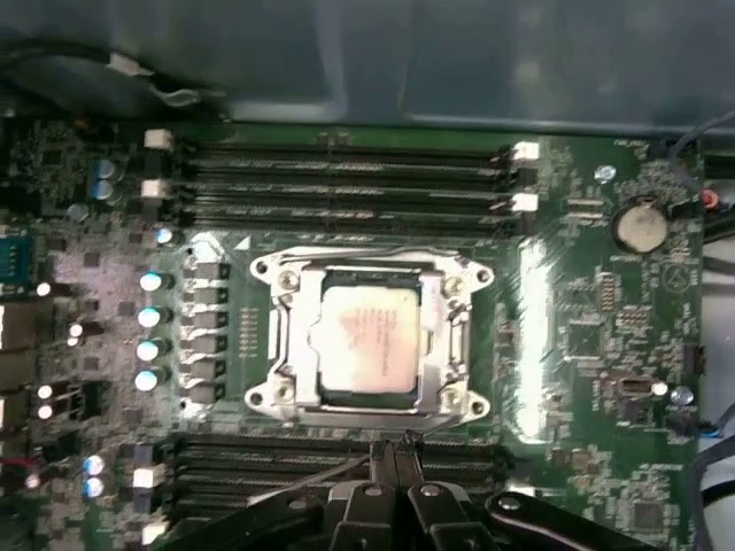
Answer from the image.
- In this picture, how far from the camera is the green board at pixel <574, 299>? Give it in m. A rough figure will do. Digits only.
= 0.20
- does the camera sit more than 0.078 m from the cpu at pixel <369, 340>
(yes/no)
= yes
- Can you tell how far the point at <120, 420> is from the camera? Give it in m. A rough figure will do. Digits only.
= 0.20
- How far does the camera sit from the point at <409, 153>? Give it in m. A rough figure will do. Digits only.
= 0.20
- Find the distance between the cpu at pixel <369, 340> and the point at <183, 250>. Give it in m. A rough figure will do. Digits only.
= 0.09
